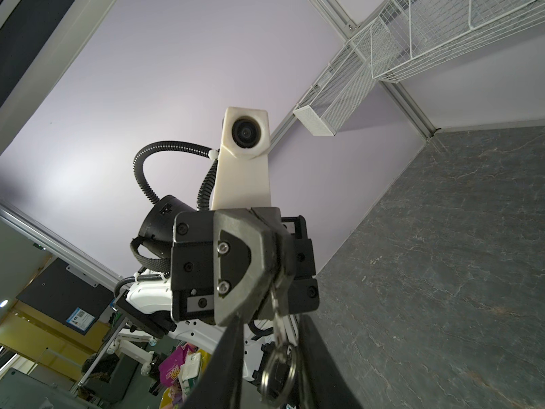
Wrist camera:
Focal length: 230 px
- Does the surface at (432, 130) lie beyond 100cm of the camera? Reply YES or NO.
- NO
- What's the depth of the surface at (542, 357) in this frame (centimetres)?
- 30.2cm
- Could you tell me how far apart the surface at (473, 392) and the surface at (38, 197) really are (centimetres)?
- 104.6cm
